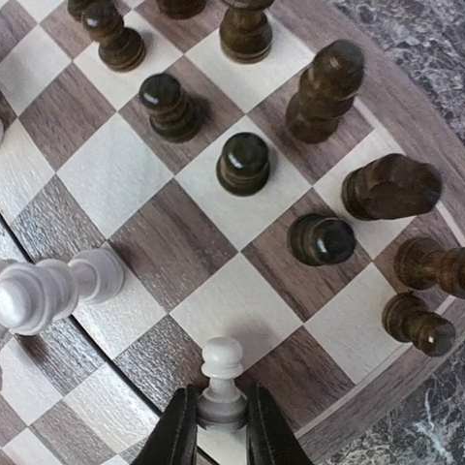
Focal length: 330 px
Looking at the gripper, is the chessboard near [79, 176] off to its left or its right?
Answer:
Left
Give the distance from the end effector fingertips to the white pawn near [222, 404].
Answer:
0.006 m
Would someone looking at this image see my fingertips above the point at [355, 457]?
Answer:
Yes
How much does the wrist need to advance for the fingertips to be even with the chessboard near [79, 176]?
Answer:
0.039 m
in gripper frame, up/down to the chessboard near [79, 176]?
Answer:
Up by 0.060 m
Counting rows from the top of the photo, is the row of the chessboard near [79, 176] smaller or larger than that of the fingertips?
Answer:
Smaller
